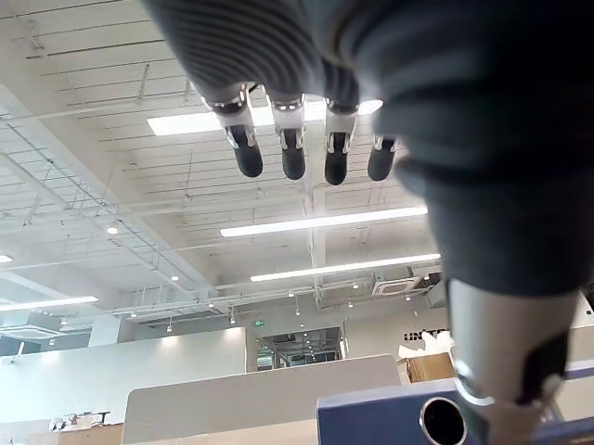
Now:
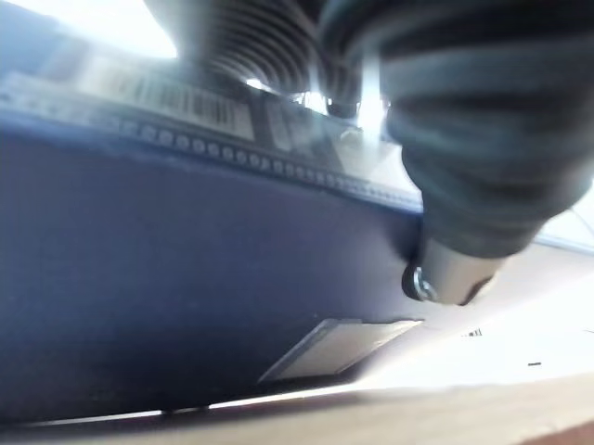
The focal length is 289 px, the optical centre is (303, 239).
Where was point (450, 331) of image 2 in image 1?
out of view
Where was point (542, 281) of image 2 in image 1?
out of view
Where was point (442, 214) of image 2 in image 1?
on the gripper
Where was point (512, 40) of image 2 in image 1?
on the gripper
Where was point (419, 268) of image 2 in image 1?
on the gripper
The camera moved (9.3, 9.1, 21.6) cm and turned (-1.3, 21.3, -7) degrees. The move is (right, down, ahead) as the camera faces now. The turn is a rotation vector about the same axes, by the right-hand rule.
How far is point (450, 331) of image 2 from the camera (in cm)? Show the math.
Same point in image 1: out of view, so can't triangulate
Estimated depth ~ 13.8 cm
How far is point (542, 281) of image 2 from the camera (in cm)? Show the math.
Same point in image 1: out of view, so can't triangulate
Estimated depth ~ 11.6 cm
